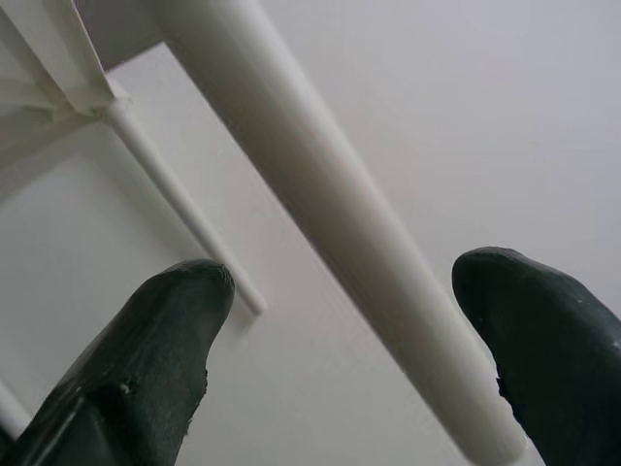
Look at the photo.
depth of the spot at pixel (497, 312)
About 8.3 cm.
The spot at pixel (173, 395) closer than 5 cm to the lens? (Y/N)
N.
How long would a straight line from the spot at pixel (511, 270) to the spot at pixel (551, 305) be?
About 1.8 cm.
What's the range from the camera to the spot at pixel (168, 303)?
About 7.0 cm.
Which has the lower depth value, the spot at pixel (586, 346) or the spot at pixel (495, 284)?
The spot at pixel (586, 346).
